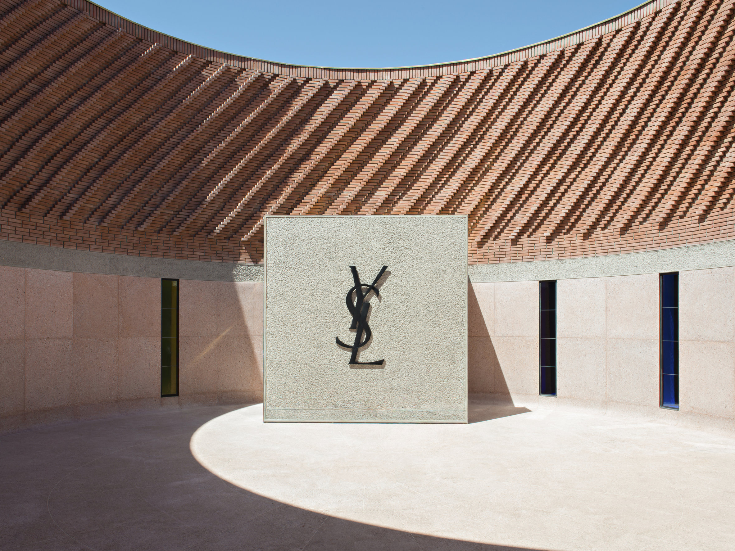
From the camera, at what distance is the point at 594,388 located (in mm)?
10941

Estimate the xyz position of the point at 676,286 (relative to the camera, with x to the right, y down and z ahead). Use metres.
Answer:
(5.95, 0.21, 9.86)

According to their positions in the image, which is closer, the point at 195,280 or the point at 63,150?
the point at 63,150

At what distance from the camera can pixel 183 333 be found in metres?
11.6

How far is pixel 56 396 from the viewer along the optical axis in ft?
31.5

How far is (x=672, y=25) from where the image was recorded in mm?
10412

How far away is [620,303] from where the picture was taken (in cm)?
1061

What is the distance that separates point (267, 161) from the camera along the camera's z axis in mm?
12681

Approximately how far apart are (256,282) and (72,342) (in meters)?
4.15

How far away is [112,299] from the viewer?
34.7 ft

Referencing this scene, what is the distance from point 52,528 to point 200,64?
10.5 meters

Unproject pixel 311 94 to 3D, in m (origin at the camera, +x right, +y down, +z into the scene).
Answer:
(-1.43, -4.65, 13.12)

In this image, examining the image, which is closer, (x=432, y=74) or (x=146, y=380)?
(x=146, y=380)

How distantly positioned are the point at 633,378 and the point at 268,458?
24.6ft

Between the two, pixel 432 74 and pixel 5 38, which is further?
pixel 432 74

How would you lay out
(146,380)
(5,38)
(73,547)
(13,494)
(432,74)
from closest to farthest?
(73,547)
(13,494)
(5,38)
(146,380)
(432,74)

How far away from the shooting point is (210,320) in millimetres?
12015

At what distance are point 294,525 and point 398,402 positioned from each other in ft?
15.9

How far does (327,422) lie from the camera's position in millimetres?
9608

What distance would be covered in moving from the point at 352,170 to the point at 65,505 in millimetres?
9589

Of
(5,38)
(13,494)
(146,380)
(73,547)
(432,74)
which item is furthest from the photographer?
(432,74)

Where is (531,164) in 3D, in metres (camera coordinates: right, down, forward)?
(3.85, -2.61, 12.03)

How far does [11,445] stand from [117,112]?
6.75m
